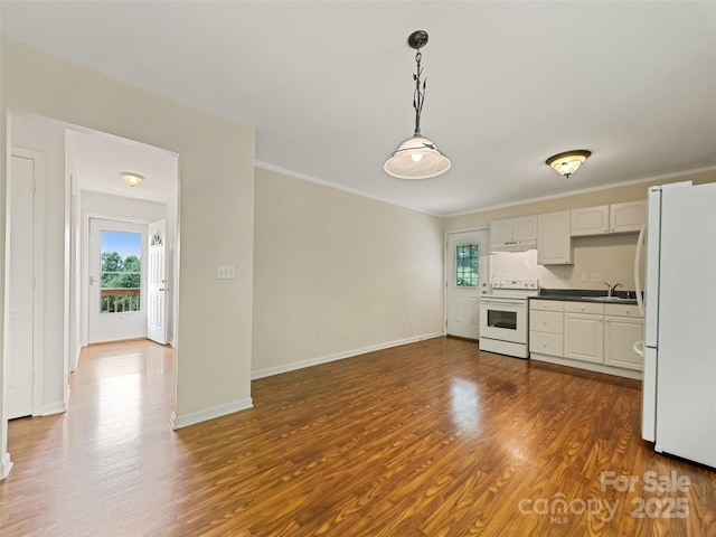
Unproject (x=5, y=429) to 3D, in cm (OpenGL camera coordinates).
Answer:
(-215, -98, -183)

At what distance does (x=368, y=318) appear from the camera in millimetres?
4941

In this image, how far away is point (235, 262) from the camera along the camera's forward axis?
274 cm

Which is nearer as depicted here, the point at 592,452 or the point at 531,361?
the point at 592,452

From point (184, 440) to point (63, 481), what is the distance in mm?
639

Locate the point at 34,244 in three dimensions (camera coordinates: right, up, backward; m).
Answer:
(-2.75, 0.20, -2.56)

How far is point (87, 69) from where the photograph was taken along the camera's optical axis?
2043mm

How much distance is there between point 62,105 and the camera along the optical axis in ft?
6.42

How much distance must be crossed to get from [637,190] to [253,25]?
5.09 m

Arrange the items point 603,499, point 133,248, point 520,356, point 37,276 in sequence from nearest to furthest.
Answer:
point 603,499
point 37,276
point 520,356
point 133,248

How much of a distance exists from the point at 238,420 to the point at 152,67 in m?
2.72

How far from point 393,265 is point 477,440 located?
3.39 meters

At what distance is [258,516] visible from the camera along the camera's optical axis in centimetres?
152

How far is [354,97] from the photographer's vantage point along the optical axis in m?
2.35

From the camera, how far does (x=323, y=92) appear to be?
229 centimetres

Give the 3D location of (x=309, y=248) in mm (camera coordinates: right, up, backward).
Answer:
(-671, 270, -4152)

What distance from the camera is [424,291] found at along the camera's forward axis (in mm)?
5973

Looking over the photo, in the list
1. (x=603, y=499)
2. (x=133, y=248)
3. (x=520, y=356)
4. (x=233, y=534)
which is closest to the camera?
(x=233, y=534)

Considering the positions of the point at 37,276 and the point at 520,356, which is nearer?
the point at 37,276

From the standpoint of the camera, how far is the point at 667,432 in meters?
2.08

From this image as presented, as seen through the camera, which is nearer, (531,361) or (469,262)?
(531,361)

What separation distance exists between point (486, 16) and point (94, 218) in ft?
20.9

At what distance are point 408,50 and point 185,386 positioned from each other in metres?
2.92
